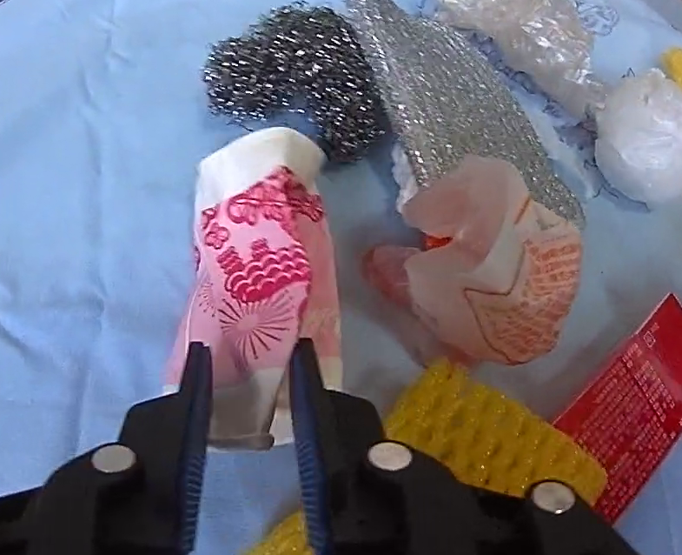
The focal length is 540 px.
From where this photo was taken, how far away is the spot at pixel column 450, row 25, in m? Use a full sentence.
From the viewpoint of this photo, the spot at pixel column 450, row 25 is 0.243 metres away.

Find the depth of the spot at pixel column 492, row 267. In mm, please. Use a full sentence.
Along the camera's viewing axis, the spot at pixel column 492, row 267 is 117 millimetres out.

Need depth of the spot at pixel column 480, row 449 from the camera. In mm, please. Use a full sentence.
From where the picture was taken, the spot at pixel column 480, row 449 is about 119 millimetres away.

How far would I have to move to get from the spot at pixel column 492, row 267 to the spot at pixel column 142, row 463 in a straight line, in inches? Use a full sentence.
In the real scene, the spot at pixel column 492, row 267 and the spot at pixel column 142, row 463 are separated by 3.2 inches, point to point.

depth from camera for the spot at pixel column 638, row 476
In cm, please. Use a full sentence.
The z-distance from the camera to the spot at pixel column 638, row 476 is 14.2 centimetres.

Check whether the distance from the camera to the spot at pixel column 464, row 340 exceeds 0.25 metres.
No.

